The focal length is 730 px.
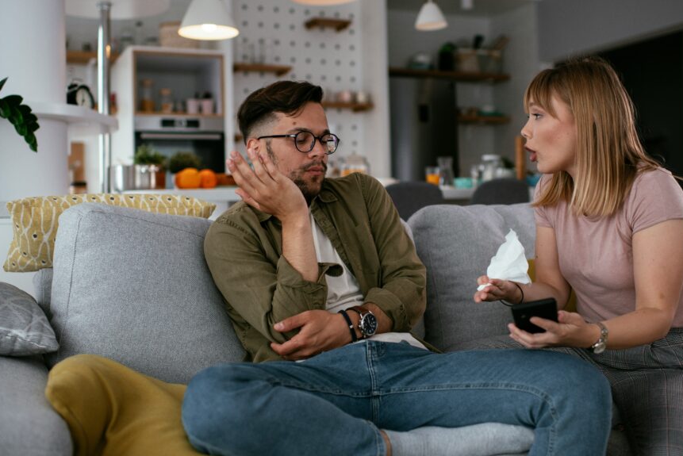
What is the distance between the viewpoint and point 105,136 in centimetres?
382

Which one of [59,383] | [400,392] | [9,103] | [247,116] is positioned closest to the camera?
[59,383]

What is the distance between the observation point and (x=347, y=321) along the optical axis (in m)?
1.64

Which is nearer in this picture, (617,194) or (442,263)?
(617,194)

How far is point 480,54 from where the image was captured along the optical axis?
7.76 metres

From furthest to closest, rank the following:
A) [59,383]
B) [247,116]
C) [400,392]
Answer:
[247,116] > [400,392] > [59,383]

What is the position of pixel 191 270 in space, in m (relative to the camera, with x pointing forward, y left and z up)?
(1.77, 0.36, -0.10)

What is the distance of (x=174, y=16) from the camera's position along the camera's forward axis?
6853mm

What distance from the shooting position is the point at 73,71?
6.51 metres

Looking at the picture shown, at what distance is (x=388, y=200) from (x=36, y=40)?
1.69 meters

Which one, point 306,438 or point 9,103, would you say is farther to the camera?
point 9,103

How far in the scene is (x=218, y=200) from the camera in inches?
164

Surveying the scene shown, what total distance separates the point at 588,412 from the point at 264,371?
1.93 ft

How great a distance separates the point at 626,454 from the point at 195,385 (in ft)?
3.09

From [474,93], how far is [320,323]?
699 cm

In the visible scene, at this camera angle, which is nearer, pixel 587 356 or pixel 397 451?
pixel 397 451

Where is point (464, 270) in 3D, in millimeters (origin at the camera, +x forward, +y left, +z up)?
(2135, -358, -122)

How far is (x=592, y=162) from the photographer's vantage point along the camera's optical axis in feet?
5.28

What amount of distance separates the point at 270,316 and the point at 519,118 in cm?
656

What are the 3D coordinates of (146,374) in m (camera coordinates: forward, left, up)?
(1.64, 0.43, -0.33)

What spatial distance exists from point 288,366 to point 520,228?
1.15 meters

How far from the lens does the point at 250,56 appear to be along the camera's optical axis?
6670mm

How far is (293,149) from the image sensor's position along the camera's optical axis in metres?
1.81
